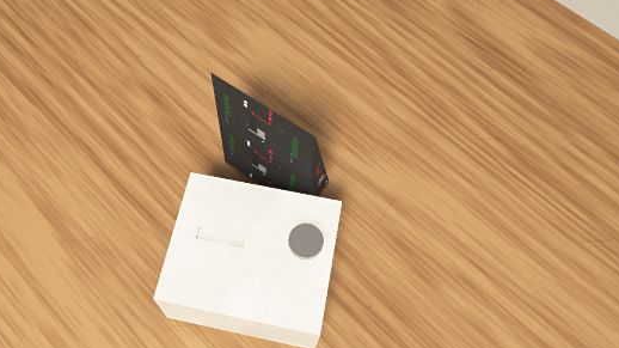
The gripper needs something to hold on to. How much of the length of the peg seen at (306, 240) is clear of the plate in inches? 0.3
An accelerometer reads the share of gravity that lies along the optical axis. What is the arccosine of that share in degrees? 25
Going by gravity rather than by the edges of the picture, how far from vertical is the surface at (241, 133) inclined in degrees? 0
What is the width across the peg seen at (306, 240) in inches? 1.1
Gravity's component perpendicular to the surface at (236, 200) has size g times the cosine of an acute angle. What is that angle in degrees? 0
